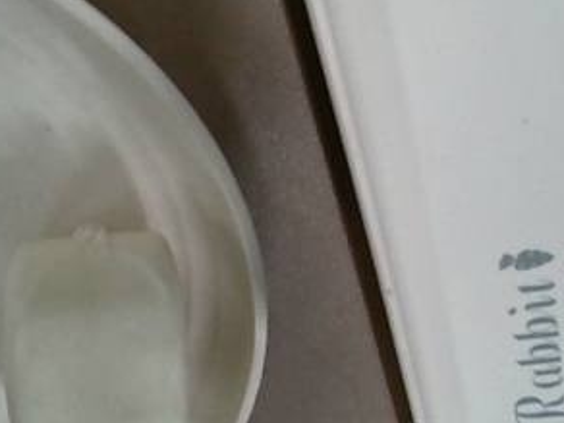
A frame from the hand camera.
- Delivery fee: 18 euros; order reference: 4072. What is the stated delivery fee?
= 18 euros
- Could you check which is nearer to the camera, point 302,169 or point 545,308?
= point 302,169
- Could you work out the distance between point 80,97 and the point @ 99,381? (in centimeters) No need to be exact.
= 6
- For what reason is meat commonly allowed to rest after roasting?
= Resting allows the meat to retain more of its juices when it is carved.
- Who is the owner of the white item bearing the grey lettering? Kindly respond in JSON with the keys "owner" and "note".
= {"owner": null, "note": "The owner cannot be determined from the photo."}
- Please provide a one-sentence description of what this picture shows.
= The picture shows part of a round, pale dish holding a pale, block-like object on a brownish surface, beside a white item with grey lettering and a small grey emblem.
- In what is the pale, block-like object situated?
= In a round, pale dish
